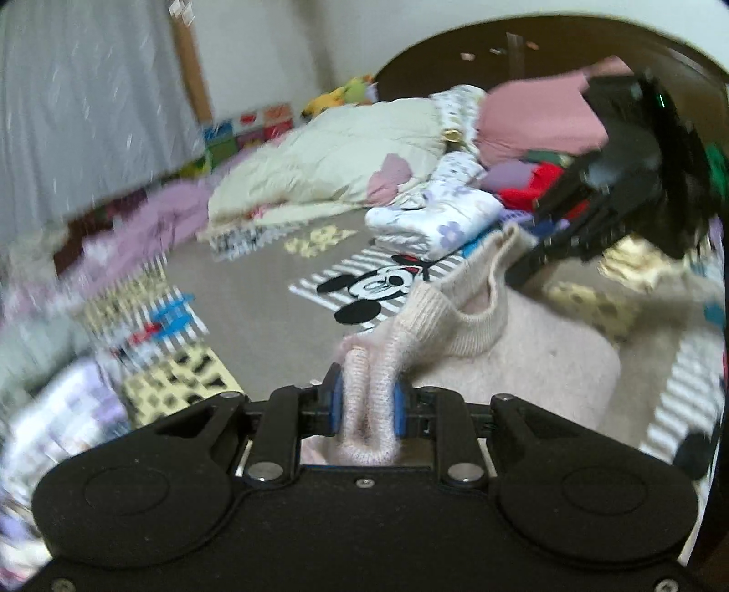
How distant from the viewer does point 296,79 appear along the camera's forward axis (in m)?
1.60

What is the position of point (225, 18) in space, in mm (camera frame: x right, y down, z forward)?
(-740, -1437, 1216)

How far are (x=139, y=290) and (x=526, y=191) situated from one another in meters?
0.97

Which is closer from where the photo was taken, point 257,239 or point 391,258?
point 391,258

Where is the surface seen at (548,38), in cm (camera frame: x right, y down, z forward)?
(59.4, -83.6, 75.3)

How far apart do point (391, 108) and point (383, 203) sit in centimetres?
41.5

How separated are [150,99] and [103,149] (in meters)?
0.30

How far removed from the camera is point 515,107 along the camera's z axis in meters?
0.86

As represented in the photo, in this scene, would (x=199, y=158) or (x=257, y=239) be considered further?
(x=199, y=158)

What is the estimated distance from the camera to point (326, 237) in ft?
2.51

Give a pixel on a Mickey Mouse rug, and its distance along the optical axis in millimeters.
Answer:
(374, 287), 539 millimeters

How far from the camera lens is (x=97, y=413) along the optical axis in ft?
0.99

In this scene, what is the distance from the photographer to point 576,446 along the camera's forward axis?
60 millimetres

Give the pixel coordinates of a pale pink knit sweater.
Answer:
(524, 360)

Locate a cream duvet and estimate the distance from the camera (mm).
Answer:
(333, 160), 894 mm

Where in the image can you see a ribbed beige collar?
[479,314]

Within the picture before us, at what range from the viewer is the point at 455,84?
109.1 cm

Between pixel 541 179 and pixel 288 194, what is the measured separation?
68.7 centimetres

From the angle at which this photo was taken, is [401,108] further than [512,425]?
Yes

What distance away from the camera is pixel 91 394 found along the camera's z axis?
31.0 centimetres

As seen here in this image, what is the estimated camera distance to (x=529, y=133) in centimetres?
79.8
